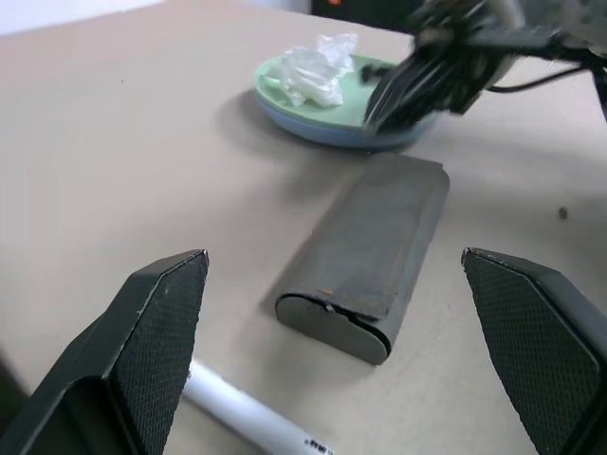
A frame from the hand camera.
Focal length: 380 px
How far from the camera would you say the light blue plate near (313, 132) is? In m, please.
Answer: 0.320 m
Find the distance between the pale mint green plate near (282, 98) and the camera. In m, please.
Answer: 0.364 m
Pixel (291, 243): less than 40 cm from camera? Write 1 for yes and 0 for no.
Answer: 1
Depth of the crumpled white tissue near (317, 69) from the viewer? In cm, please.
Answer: 35.6 cm
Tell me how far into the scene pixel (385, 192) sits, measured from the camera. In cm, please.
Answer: 25.0 cm
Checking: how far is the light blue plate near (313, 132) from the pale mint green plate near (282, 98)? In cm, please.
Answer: 7.0 cm
